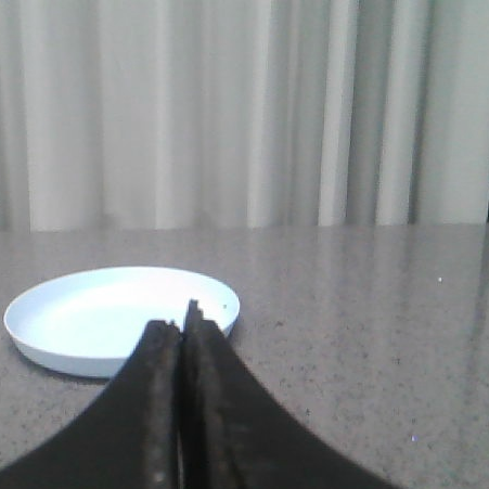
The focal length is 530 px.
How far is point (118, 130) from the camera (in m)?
0.743
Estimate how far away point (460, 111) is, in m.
0.752
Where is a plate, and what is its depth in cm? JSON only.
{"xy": [98, 314], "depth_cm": 46.1}
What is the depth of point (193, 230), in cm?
76.8
